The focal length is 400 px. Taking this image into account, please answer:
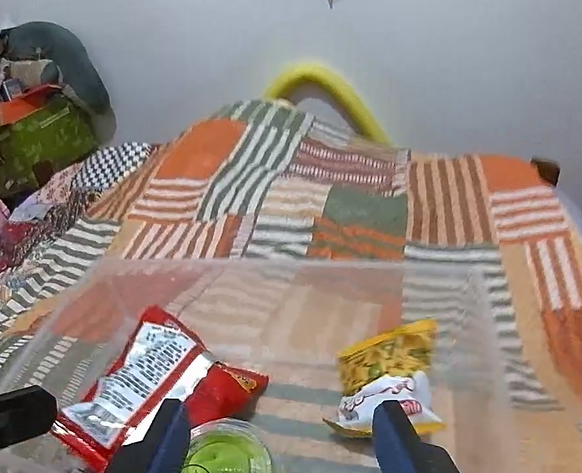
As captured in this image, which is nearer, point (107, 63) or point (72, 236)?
point (72, 236)

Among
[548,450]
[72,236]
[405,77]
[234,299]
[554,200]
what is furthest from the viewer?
[405,77]

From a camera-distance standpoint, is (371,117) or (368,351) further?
(371,117)

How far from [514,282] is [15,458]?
1.576ft

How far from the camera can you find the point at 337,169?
685 millimetres

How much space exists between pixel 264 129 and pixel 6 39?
1.483 m

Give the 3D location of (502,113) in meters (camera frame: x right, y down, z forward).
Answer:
(0.766, -0.484, 1.301)

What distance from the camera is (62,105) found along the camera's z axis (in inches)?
57.17

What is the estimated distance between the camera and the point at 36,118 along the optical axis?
1.322m

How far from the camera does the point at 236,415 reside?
22.1cm

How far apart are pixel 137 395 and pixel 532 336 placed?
13.88 inches

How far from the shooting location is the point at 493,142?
4.512 feet

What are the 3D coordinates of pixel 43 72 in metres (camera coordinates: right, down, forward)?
(-0.981, -0.723, 1.332)

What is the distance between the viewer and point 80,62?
1.404 metres

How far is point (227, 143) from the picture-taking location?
0.705 m

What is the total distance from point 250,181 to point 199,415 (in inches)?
17.37

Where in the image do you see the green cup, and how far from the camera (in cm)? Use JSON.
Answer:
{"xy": [229, 471], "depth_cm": 15.5}

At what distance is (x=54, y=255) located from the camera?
53.5 cm
